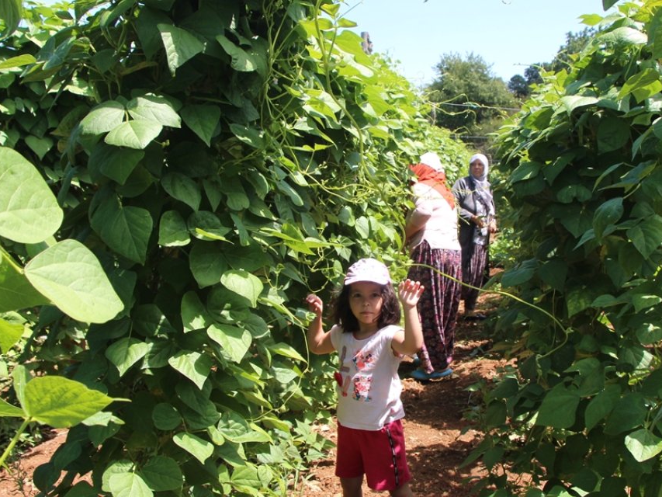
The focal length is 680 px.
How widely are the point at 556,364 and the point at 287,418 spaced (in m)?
1.52

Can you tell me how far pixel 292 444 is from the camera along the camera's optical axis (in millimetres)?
3337

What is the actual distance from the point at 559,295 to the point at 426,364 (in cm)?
278

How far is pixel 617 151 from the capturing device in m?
2.55

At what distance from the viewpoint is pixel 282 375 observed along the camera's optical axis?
8.43 feet

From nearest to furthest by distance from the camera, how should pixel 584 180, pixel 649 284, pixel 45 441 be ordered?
pixel 649 284, pixel 584 180, pixel 45 441

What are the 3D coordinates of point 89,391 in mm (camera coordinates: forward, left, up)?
(677, 233, -139)

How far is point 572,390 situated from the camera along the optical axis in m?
2.32

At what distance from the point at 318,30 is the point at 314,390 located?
7.52 feet

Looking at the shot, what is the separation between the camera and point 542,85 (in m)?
4.27

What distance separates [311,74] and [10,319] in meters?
1.58

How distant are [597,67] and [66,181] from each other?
195 centimetres

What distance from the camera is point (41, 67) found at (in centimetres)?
211

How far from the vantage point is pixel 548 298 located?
9.42ft

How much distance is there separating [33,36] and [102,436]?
286 centimetres

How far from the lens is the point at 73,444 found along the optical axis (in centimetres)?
199

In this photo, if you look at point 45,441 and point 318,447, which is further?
point 45,441

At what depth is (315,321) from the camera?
3.13m

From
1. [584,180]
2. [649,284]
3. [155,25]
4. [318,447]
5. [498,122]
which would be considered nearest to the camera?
[155,25]

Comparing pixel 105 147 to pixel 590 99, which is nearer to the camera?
pixel 105 147

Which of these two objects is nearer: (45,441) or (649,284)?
(649,284)

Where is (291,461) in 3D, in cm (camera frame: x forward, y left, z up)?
(340, 19, -106)

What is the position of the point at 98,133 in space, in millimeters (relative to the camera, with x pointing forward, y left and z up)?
(1714, 568, 282)
